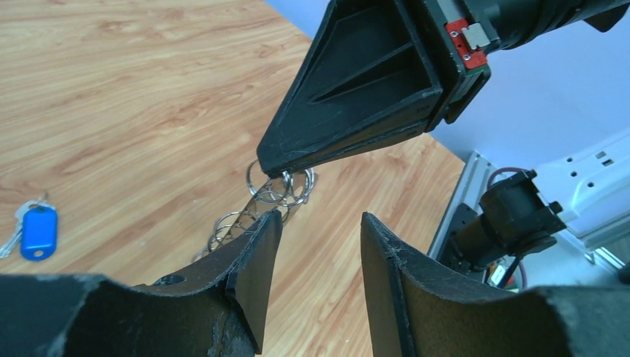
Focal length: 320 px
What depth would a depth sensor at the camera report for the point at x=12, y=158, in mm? 294
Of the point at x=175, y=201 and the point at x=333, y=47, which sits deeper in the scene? point at x=175, y=201
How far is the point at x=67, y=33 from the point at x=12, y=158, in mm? 216
